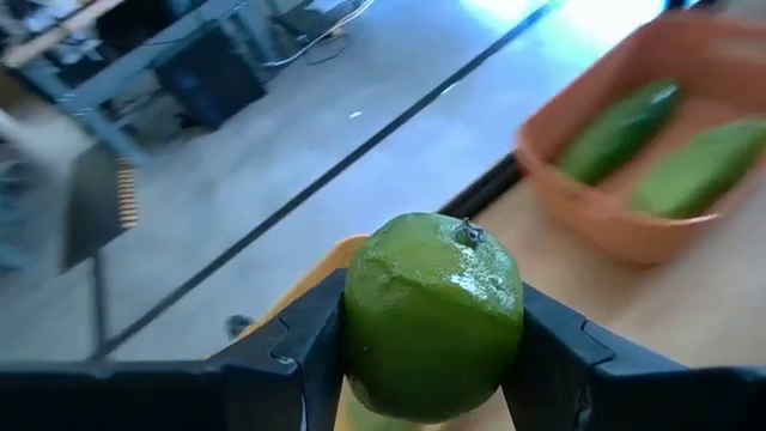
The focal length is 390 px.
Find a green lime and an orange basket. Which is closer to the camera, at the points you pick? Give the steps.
Green lime: at (431, 314), depth ≈ 7.7 cm
Orange basket: at (599, 208), depth ≈ 26.8 cm
Depths: 7.7 < 26.8
Answer: green lime
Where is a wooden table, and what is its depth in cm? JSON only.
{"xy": [706, 323], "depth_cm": 25.9}
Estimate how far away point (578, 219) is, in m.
0.308
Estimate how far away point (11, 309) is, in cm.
224.7
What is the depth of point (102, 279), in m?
2.077
